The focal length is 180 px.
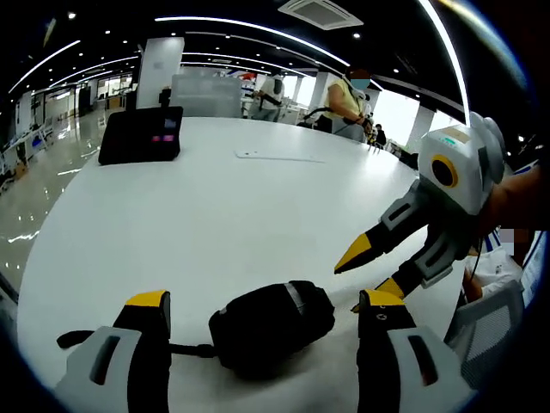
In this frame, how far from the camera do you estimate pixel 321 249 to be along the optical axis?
0.263m

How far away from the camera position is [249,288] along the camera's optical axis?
19.0 cm

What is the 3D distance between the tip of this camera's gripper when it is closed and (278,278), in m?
0.098

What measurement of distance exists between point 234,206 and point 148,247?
0.510ft

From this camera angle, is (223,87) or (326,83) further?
(326,83)

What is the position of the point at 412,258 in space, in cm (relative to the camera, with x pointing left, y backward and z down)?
(-12.8, -12.2, 4.4)

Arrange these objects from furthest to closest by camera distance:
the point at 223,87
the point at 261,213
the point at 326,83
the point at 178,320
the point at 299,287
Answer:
the point at 326,83
the point at 223,87
the point at 261,213
the point at 178,320
the point at 299,287

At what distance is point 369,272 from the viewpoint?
0.237 metres

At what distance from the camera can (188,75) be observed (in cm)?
78.9

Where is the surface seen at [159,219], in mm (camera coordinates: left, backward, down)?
(163, -232, 15)

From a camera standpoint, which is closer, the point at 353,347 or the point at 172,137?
the point at 353,347

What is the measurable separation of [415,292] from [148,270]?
1.281 feet

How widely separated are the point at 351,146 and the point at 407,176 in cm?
45.2

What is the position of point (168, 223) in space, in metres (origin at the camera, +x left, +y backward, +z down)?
(0.147, -0.232, 0.019)

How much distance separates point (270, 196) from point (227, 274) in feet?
0.614

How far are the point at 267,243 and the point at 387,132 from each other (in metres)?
6.224

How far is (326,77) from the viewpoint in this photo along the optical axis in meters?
4.786

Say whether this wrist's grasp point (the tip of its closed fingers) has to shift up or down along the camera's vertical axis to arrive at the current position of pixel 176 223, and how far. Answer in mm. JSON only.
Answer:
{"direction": "up", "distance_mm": 39}

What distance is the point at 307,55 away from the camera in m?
3.888

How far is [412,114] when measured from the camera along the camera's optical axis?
355.9 cm

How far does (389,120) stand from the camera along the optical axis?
170.84 inches

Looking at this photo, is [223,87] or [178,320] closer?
[178,320]

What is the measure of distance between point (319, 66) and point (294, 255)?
6.916 meters

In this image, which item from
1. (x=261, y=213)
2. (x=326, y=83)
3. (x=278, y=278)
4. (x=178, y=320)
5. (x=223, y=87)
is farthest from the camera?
(x=326, y=83)

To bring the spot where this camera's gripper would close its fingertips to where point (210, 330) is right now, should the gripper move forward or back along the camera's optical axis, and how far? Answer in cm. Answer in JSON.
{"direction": "back", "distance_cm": 2.1}

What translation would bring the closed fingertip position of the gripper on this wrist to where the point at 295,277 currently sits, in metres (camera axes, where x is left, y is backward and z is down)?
(-0.028, -0.099, 0.026)

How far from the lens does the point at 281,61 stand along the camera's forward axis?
4.954 metres
